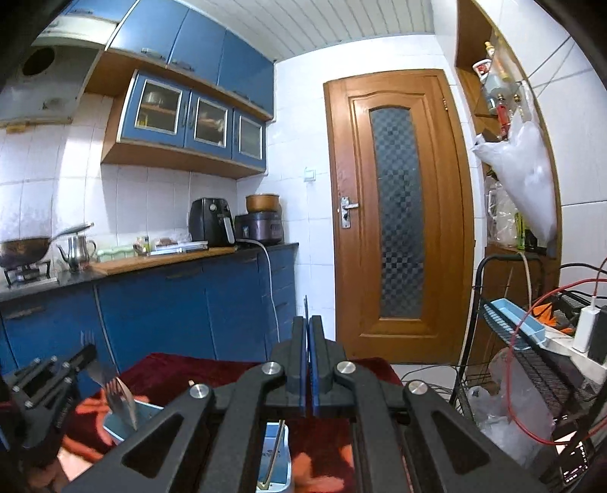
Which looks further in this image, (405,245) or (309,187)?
(309,187)

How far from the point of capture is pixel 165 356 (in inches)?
17.70

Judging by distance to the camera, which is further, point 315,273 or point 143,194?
point 315,273

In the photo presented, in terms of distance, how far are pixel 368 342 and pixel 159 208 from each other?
1.518 metres

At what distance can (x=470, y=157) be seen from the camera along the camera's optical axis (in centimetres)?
98.8

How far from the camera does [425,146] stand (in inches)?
42.98

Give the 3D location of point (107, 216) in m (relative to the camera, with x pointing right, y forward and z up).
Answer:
(-1.011, 0.864, 0.243)

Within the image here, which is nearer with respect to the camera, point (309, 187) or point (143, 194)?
point (143, 194)

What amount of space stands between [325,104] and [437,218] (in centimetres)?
102.8

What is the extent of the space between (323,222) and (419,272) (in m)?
0.676

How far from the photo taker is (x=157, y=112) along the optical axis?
777mm

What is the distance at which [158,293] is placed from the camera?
70.7 centimetres

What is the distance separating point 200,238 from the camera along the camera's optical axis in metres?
1.146

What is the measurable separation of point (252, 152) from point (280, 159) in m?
0.217

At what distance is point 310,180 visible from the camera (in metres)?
1.474

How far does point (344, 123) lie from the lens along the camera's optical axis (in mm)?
1224

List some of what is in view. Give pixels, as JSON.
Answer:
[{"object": "thin utensil handle", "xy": [305, 305]}, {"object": "light blue utensil holder", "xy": [114, 423]}, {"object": "wire rack", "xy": [531, 341]}, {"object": "fork", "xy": [91, 366]}]

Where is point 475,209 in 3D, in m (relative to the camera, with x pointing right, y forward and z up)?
(0.971, 1.031, 0.308)
